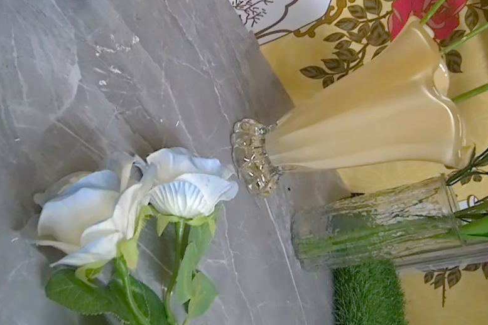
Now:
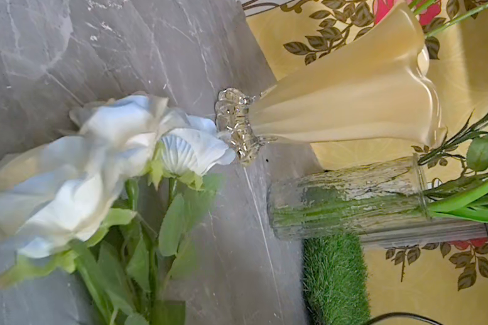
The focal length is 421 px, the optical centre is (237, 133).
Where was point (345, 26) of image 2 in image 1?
[360, 47]
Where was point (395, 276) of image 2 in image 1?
[436, 301]
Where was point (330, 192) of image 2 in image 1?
[355, 219]
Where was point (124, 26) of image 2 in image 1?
[133, 68]
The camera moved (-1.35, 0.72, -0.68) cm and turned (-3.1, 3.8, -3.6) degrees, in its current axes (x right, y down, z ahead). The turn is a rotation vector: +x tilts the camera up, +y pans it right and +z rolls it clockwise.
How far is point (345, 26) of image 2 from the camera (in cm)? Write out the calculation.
Match in image 1: (360, 47)
Lens distortion: small, but non-square pixels can throw off triangulation
Depth by eye ≈ 66.6 cm
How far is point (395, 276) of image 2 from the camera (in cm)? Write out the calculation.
Match in image 1: (436, 301)
Lens distortion: small, but non-square pixels can throw off triangulation
Depth by eye ≈ 94.7 cm
